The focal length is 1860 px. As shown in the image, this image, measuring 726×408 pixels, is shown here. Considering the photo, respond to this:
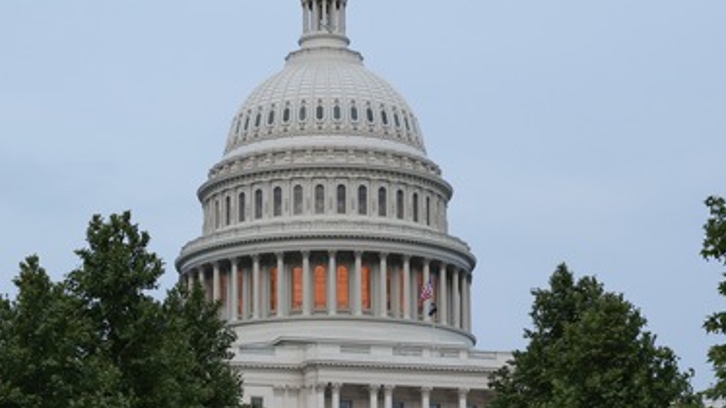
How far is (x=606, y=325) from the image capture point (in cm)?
4436

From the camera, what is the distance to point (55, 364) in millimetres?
36490

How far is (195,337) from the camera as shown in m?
57.9

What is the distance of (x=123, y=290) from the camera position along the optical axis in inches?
1677

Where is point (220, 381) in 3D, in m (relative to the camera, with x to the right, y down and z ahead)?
(-4.43, 5.51, 57.37)

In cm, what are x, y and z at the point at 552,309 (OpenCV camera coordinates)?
(578, 324, 5709)

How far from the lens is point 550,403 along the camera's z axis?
46.3 meters

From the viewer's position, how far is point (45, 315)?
120 feet

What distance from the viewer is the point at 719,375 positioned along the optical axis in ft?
72.4

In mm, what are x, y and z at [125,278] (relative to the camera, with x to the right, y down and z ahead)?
(-5448, 1708, 42327)

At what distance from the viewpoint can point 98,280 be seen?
42167 millimetres

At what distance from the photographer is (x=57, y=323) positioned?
3665 centimetres
